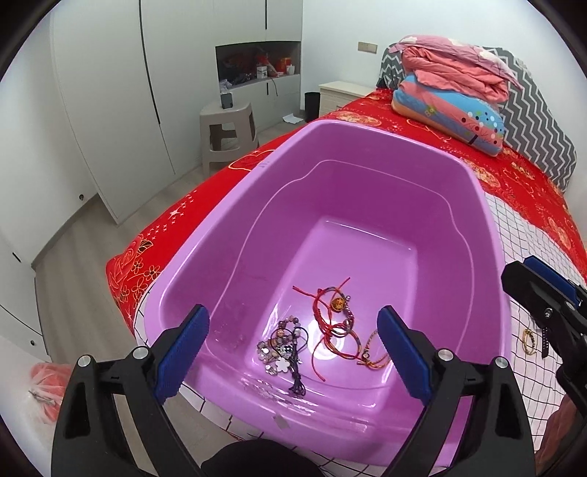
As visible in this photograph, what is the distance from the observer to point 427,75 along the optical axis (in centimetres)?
68.4

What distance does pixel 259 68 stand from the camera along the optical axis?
156.7cm

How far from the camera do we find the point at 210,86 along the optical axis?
1164 mm

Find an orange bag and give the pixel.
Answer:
[47,389]

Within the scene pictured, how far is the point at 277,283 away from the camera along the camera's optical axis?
319 millimetres

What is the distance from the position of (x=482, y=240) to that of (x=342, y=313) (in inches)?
8.24

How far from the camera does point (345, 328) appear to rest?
0.287m

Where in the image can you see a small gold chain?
[370,354]

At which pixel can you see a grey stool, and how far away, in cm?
(225, 128), 132.9 cm

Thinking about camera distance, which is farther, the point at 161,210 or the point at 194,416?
the point at 161,210

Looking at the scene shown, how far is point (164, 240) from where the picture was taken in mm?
389

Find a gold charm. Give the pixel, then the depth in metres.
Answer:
[338,304], 0.304 metres

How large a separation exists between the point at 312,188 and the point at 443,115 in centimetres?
95.6

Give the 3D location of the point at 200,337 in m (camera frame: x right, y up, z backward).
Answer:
(-0.045, -0.044, -0.094)

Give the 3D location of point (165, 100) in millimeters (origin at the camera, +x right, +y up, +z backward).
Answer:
(-772, 865, -975)

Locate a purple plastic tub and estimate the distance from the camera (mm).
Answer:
[367,146], 304 mm

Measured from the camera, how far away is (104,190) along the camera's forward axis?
3.074ft

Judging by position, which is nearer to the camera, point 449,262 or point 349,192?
point 449,262

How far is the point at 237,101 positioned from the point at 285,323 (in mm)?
1368

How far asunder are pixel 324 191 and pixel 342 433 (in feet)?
1.132

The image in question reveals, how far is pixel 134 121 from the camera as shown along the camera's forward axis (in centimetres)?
88.9

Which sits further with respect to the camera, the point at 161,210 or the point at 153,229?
the point at 161,210

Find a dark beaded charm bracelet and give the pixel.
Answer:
[282,348]
